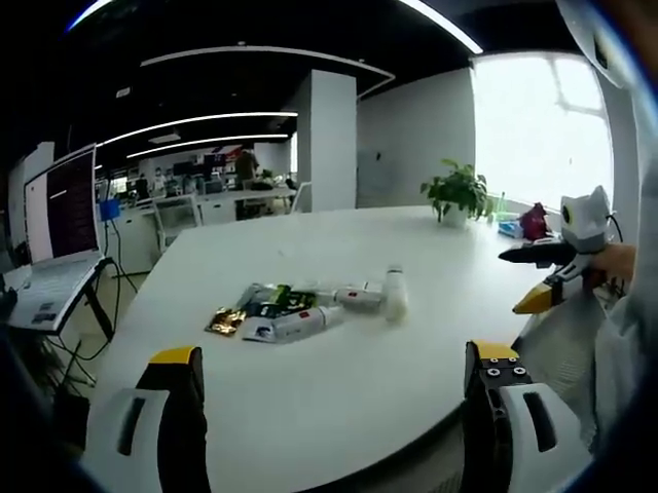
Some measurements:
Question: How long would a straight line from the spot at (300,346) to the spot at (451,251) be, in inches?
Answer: ~24 inches

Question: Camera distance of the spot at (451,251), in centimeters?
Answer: ~69 centimeters

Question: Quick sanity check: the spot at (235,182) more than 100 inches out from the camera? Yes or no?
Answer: yes

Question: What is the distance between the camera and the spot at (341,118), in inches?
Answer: ~109 inches

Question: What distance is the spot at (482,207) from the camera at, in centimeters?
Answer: ~90 centimeters

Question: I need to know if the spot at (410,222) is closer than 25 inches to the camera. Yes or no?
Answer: no

